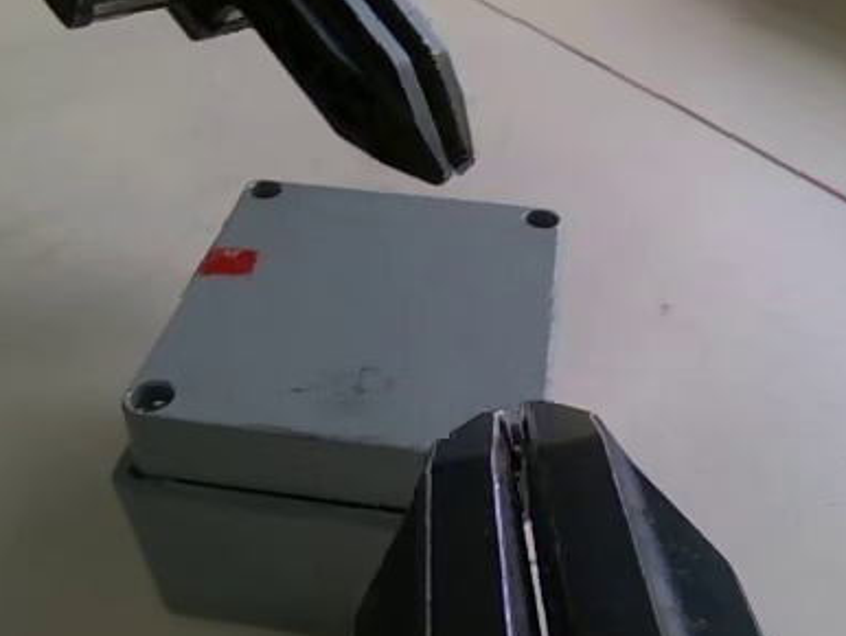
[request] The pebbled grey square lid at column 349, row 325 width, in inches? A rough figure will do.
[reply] 3
